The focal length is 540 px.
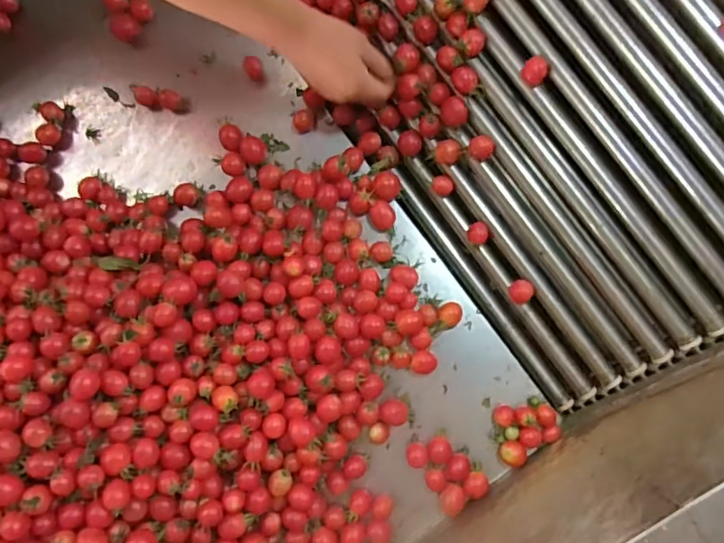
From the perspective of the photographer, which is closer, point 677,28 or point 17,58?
point 677,28

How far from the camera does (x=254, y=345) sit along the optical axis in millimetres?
601

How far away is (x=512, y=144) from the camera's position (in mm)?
625

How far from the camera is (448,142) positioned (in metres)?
0.631

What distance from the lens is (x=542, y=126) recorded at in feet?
1.990

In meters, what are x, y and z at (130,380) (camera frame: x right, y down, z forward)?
(-0.246, 0.115, 0.570)

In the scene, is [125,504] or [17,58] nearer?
[125,504]

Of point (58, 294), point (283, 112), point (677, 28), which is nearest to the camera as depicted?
point (677, 28)

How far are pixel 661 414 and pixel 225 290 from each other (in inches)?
18.13

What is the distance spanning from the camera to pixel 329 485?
2.045 ft

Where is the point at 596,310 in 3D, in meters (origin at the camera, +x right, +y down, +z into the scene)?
(0.273, 0.045, 0.622)

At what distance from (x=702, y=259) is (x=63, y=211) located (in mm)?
734

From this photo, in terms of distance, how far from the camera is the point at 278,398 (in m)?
0.602

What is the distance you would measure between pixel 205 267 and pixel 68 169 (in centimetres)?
25.6

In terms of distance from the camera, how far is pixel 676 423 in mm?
473

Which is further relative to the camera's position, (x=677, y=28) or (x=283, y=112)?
(x=283, y=112)

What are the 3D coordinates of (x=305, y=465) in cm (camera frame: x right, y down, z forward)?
(-6.4, 22.0, 60.8)

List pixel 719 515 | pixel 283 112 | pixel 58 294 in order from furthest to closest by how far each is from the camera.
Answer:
pixel 283 112, pixel 58 294, pixel 719 515

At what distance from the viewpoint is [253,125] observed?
68.2 cm

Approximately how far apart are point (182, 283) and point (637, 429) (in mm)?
493

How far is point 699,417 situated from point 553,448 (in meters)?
0.175

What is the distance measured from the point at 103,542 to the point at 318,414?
0.802 feet

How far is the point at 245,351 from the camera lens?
597mm
